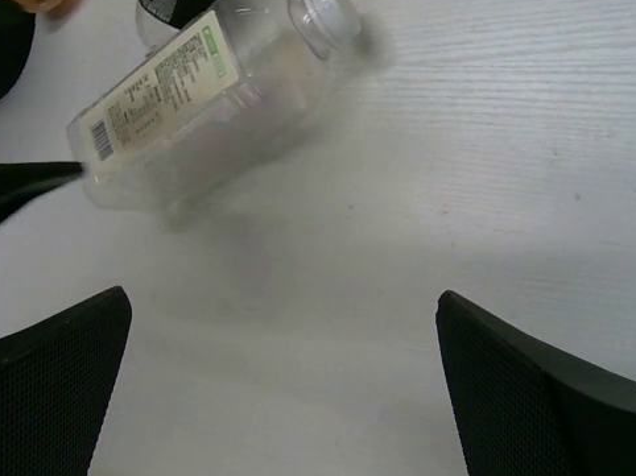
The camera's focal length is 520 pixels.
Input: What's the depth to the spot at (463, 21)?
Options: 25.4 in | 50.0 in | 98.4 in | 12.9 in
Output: 12.9 in
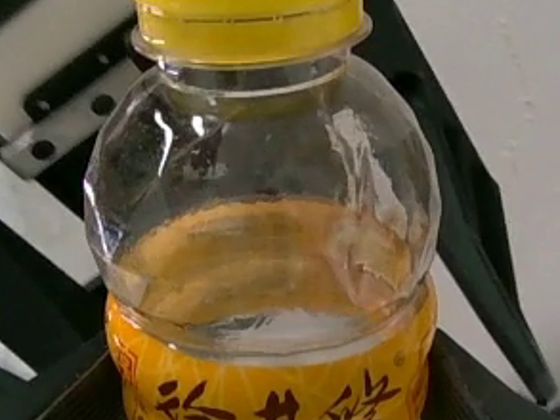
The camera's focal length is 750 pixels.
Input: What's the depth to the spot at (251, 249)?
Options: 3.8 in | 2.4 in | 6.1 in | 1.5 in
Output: 3.8 in
